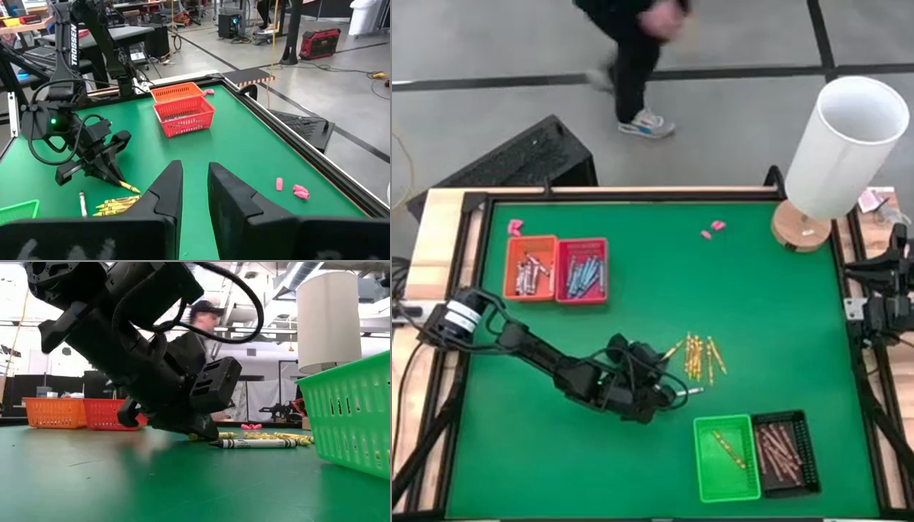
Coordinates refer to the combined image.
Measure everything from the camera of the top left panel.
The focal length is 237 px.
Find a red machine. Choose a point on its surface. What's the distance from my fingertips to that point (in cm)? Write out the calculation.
Where the fingertips would meet: pixel (195, 172), depth ≈ 10.9 cm
Red machine: pixel (321, 42), depth ≈ 330.5 cm
Forward = object depth - fingertip depth = 330.5 - 10.9 = 319.6 cm
Right of the fingertips ≈ 209.6 cm
Down from the fingertips ≈ -128.0 cm
Straight-line distance = sqrt(forward^2 + right^2 + down^2) = sqrt(319.6^2 + 209.6^2 + (-128.0)^2) = 403.1 cm
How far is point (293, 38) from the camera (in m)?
3.18
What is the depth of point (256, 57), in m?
3.51
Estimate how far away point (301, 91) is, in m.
2.57
